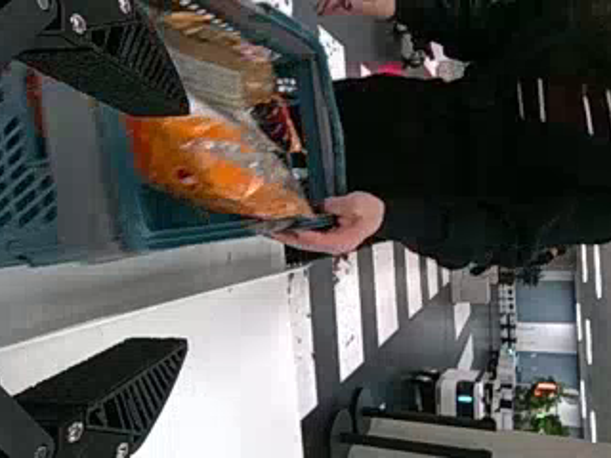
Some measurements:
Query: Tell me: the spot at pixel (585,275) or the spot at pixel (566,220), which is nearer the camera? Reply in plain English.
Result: Looking at the spot at pixel (585,275) and the spot at pixel (566,220), what sits nearer the lens is the spot at pixel (566,220).
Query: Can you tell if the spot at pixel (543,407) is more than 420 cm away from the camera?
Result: Yes.
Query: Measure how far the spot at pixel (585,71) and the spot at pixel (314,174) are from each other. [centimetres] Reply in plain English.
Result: distance from the spot at pixel (585,71) to the spot at pixel (314,174) is roughly 48 cm
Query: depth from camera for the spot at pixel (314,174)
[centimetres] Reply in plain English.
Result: By my estimate, the spot at pixel (314,174) is 51 cm from the camera.
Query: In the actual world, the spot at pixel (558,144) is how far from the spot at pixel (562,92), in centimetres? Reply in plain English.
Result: As the crow flies, the spot at pixel (558,144) to the spot at pixel (562,92) is 9 cm.
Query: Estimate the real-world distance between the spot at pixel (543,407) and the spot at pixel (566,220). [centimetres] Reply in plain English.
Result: From the spot at pixel (543,407) to the spot at pixel (566,220) it is 958 cm.
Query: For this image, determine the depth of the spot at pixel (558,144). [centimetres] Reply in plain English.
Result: The range from the camera to the spot at pixel (558,144) is 64 cm.
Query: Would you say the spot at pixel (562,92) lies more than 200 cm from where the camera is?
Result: No.
